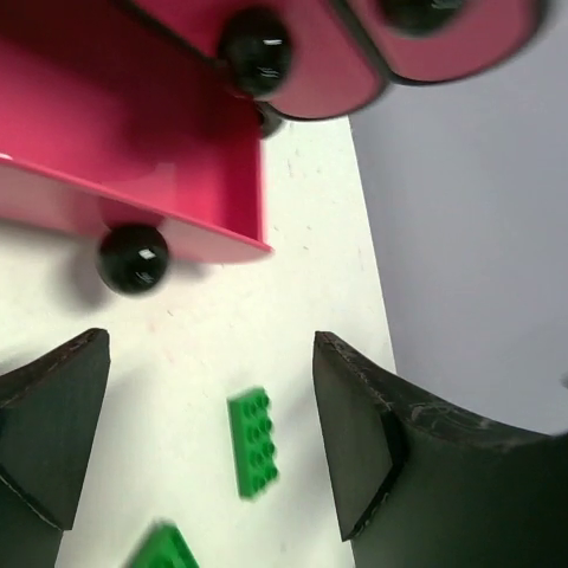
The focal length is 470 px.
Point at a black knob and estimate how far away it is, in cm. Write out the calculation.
Pixel: (256, 44)
Edge pixels: (227, 69), (288, 35)
Size in the image = √((288 - 227)² + (69 - 35)²) = 70 px
Actual size ≈ 2.5 cm
Depth = focal length · actual size / size in the image = 470 · 2.5 / 70 = 16.8 cm
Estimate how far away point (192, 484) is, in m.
0.261
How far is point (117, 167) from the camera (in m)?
0.221
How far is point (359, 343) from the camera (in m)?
0.494
